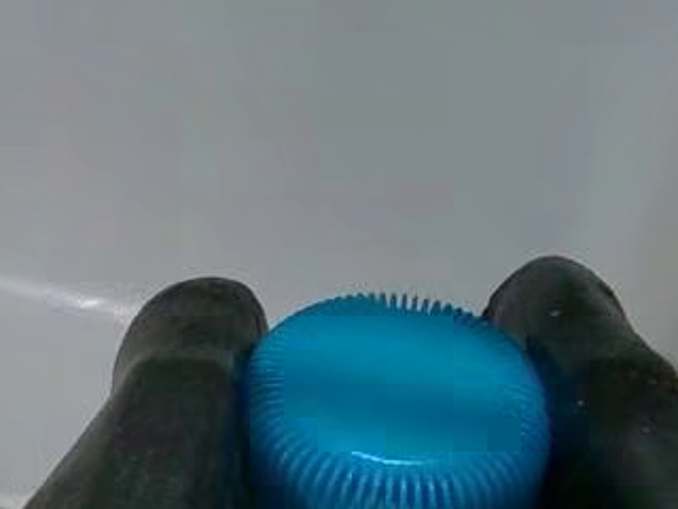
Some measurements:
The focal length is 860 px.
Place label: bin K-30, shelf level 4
Query: What's farther from the viewpoint: the point at (390, 323) or the point at (609, 47)? Use a full sentence.
Result: Of the pair the point at (390, 323) and the point at (609, 47), the one farther out is the point at (609, 47).
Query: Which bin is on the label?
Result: The label says bin K-30.
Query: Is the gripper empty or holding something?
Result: The gripper is holding something between its two fingers.
Query: Camera-to-point at (83, 457) range? Use a full sentence.
Result: Seen from the camera, the point at (83, 457) lies at a depth of 6.4 cm.
Query: How far from the camera would you say the blue ribbed cap at (395, 457) is? Use a full sentence.
Result: Relative to the camera, the blue ribbed cap at (395, 457) sits at a depth of 7.1 cm.
Query: Depth reading at the point at (528, 448)? Use a full sentence.
Result: The range from the camera to the point at (528, 448) is 7.4 cm.
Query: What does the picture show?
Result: Two dark gripper fingers hold a shiny blue object with a ribbed edge in front of a plain grey-white surface.
